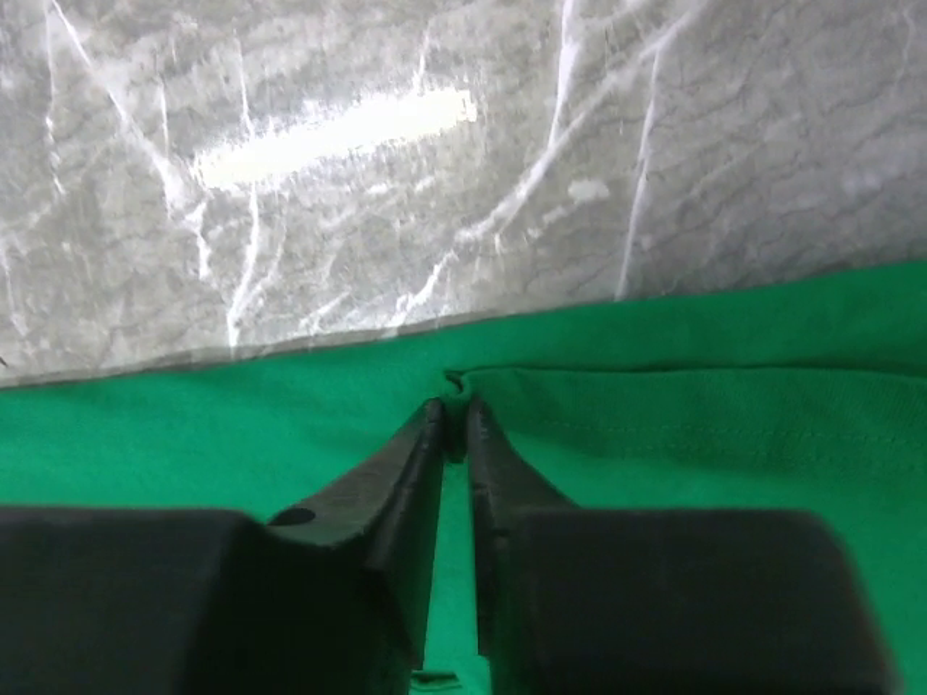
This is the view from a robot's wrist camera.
the green cloth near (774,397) less than 1 in from the end effector fingertips
no
